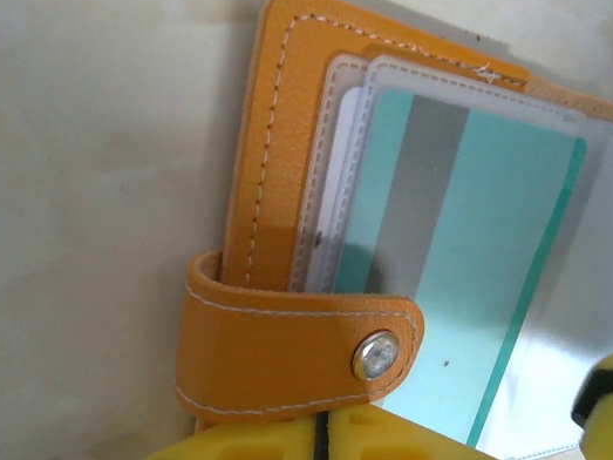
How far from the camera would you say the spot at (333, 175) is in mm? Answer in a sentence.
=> That's 77 millimetres.
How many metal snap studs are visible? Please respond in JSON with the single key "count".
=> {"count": 1}
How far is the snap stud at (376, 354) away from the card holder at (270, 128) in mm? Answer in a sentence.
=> My estimate is 41 millimetres.
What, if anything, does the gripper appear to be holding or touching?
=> Possibly the orange strap's lower edge
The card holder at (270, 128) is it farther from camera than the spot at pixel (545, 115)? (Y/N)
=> N
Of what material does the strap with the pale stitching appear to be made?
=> Leather or imitation leather
